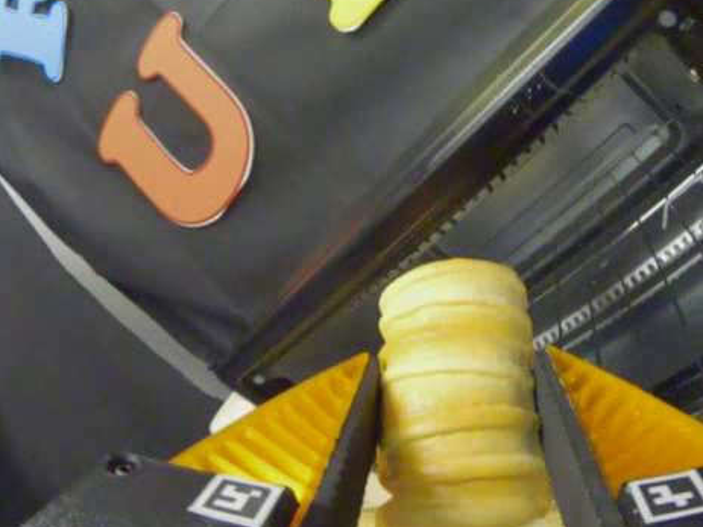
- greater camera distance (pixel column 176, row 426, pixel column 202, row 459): Pixel column 176, row 426
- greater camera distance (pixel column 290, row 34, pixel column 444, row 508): Pixel column 290, row 34
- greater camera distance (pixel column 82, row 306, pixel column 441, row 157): Pixel column 82, row 306
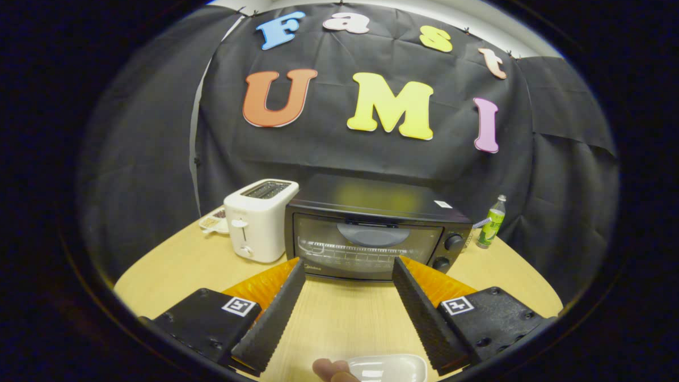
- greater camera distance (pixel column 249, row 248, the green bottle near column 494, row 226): The green bottle near column 494, row 226
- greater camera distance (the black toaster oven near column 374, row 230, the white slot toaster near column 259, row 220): The white slot toaster
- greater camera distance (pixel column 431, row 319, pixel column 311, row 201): Pixel column 311, row 201
